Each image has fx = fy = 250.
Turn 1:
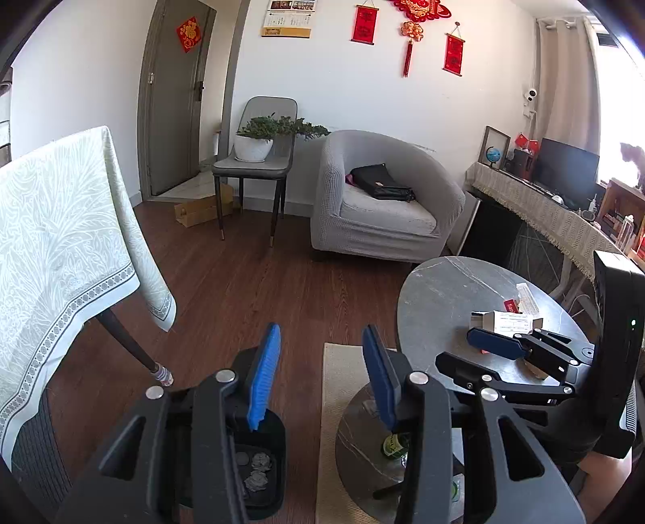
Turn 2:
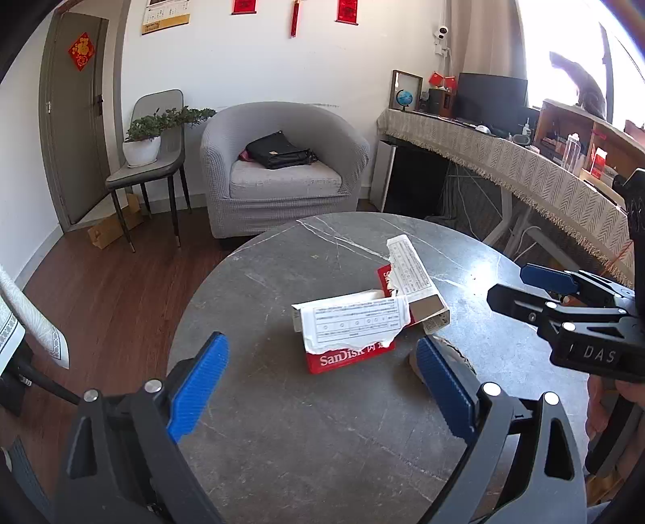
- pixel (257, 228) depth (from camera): 1.053 m
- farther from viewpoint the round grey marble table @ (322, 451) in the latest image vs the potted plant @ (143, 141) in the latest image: the potted plant
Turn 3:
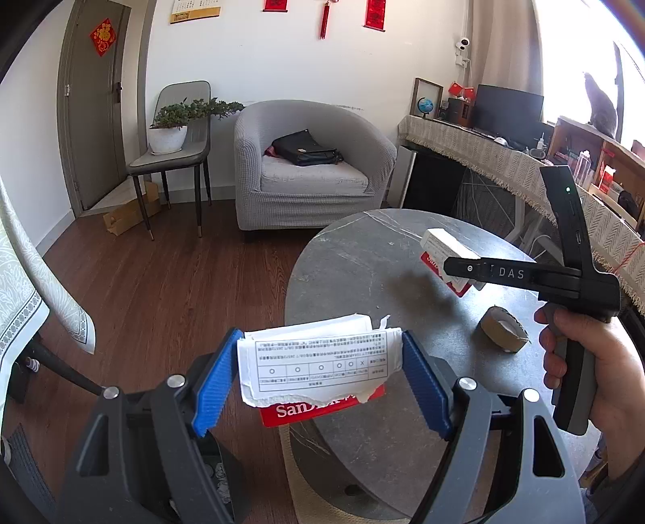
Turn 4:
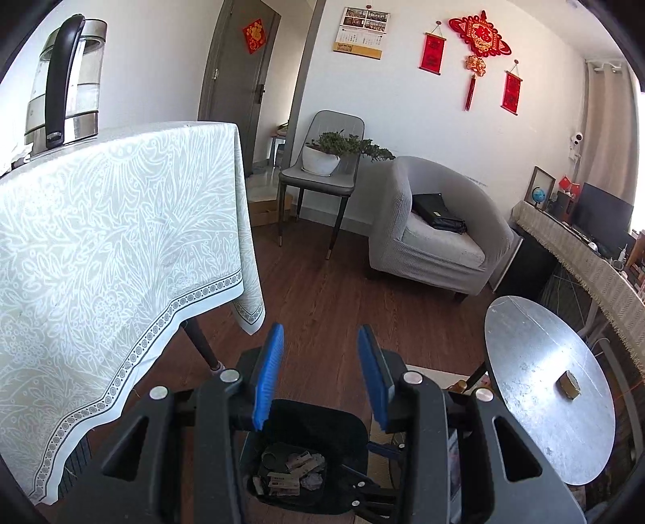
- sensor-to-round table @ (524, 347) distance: 0.316 m
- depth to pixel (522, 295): 1.427 m
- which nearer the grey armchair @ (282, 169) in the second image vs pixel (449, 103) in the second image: the grey armchair @ (282, 169) in the second image
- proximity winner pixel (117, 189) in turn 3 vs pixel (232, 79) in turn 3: pixel (232, 79) in turn 3
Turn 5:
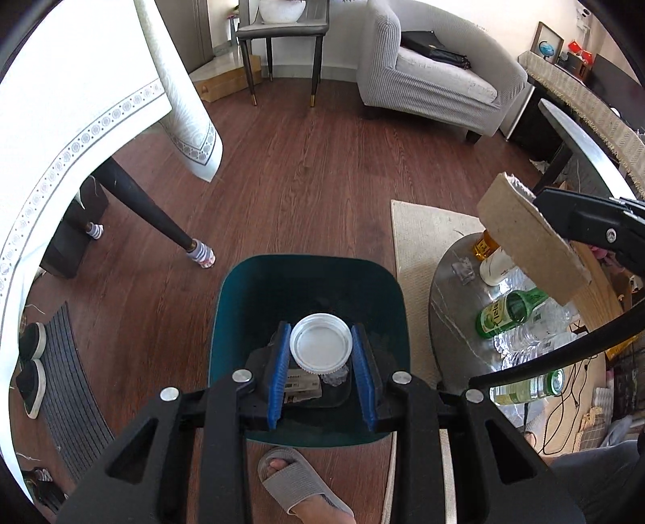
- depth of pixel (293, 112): 0.998 m
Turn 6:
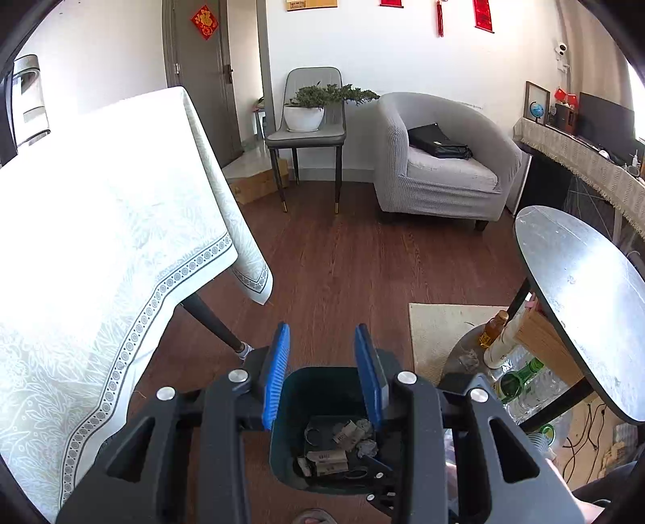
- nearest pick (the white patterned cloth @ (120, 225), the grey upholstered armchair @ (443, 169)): the white patterned cloth
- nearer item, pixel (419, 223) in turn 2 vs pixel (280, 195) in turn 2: pixel (419, 223) in turn 2
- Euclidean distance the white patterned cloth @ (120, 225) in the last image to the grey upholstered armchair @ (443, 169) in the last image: 1.129 m
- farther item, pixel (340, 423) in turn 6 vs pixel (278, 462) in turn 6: pixel (340, 423) in turn 6
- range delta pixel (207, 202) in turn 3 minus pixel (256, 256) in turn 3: 0.405 m
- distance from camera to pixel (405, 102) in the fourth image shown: 1.283 m
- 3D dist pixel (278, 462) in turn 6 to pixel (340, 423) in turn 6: 0.281 m
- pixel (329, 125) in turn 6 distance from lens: 1.274 m
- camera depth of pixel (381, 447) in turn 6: 0.475 m
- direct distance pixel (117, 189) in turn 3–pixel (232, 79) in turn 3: 1.608 m
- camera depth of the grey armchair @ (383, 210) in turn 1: 1.080 m
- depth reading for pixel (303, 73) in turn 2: 1.156 m
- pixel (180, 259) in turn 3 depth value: 1.037 m
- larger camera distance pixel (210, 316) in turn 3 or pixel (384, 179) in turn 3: pixel (384, 179) in turn 3
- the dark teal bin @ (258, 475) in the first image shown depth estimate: 0.440 m
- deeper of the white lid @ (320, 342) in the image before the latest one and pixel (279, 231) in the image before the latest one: pixel (279, 231) in the image before the latest one
